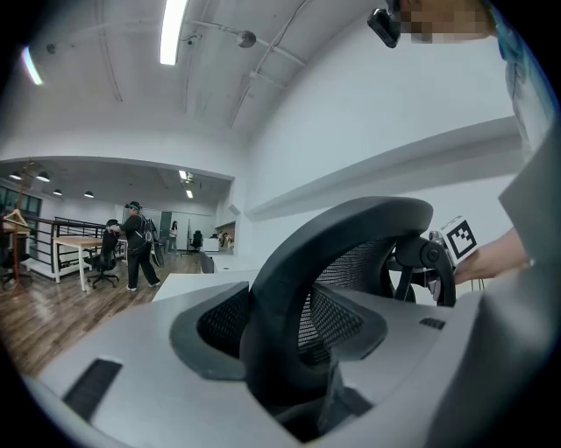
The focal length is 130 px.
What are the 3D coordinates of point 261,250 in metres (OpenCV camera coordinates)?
(-0.256, 0.391, 1.748)

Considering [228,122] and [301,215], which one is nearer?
[301,215]

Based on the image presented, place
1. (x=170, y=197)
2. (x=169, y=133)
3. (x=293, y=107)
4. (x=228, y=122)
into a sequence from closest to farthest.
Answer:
1. (x=293, y=107)
2. (x=169, y=133)
3. (x=228, y=122)
4. (x=170, y=197)

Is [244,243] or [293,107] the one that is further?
[244,243]

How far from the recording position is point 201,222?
4.783 m

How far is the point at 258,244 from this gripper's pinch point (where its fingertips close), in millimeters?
1803

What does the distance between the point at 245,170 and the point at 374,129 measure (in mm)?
2130

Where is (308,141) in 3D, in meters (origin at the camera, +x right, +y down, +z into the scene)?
(0.205, -0.606, 0.894)

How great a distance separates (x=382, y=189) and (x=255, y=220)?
1725 mm

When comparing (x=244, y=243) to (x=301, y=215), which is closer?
(x=301, y=215)

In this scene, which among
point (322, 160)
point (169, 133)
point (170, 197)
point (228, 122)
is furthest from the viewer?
point (170, 197)

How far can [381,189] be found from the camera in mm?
596

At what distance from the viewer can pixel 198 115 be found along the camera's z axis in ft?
5.870

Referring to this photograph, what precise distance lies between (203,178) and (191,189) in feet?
3.066

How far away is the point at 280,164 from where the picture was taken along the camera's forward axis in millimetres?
1221

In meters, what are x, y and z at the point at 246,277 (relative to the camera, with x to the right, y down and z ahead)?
(-0.283, 0.470, 1.040)

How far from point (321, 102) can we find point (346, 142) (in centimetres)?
50.5

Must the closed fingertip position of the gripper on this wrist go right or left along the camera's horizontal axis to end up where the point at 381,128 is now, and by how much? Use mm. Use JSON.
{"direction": "right", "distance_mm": 456}

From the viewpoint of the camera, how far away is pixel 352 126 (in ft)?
1.893

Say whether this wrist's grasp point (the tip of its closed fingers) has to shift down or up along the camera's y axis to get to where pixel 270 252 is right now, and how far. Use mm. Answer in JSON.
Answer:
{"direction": "down", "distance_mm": 311}

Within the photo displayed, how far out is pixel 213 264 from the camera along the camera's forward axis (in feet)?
5.060

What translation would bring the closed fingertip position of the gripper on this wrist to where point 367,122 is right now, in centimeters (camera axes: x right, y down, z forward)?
(42.8, -55.1, 39.1)

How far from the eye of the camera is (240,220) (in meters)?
2.117

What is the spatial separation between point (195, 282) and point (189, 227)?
15.453 feet

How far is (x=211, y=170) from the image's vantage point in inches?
76.11

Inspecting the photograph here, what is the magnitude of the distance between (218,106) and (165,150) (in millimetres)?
1149

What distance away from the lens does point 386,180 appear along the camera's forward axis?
0.574m
